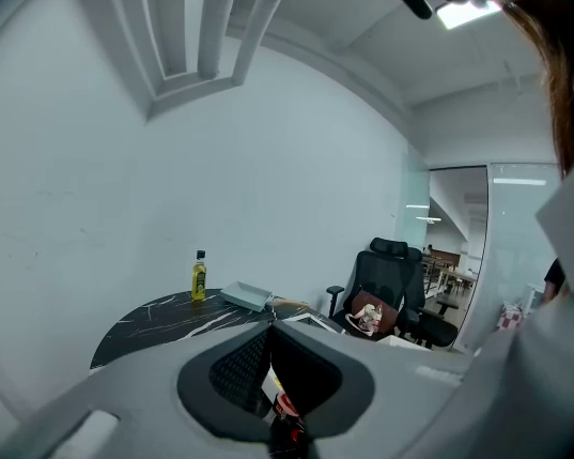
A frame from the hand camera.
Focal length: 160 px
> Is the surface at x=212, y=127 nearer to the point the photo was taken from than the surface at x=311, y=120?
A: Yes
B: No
A
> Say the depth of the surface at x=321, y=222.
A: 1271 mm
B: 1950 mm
A
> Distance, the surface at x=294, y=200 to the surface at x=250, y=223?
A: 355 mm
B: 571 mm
A
